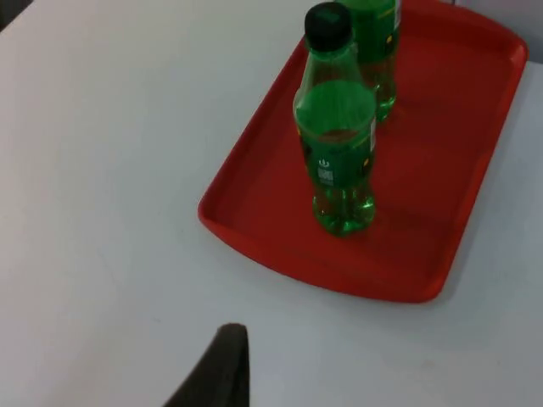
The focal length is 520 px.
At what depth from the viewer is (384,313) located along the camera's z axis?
0.469 m

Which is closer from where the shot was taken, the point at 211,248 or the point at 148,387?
the point at 148,387

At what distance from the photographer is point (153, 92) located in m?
0.681

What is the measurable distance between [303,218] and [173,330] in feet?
0.559

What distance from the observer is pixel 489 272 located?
0.472 m

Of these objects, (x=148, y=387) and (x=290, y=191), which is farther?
(x=290, y=191)

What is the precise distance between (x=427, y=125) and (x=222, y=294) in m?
0.286

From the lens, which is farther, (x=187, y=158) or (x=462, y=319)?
(x=187, y=158)

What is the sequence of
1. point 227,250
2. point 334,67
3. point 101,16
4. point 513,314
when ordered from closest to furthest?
point 334,67, point 513,314, point 227,250, point 101,16

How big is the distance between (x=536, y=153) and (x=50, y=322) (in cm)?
52.0

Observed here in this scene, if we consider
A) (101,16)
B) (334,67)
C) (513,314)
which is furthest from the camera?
(101,16)

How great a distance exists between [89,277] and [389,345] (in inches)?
12.28

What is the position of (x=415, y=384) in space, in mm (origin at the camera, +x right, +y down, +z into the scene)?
(120, 138, 433)

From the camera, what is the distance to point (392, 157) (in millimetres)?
553

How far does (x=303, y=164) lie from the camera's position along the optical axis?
1.865 ft

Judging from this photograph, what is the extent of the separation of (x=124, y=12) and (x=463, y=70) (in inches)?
19.69

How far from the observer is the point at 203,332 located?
1.612 feet

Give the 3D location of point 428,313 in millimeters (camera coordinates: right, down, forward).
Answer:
(141, 84, 462)

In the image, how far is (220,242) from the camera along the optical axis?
1.772ft

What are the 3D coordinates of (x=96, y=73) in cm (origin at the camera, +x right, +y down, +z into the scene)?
(-24.1, -20.2, 72.3)

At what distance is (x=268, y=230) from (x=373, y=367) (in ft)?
0.561

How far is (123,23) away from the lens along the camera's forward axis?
0.772 m

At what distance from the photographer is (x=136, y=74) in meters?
0.706
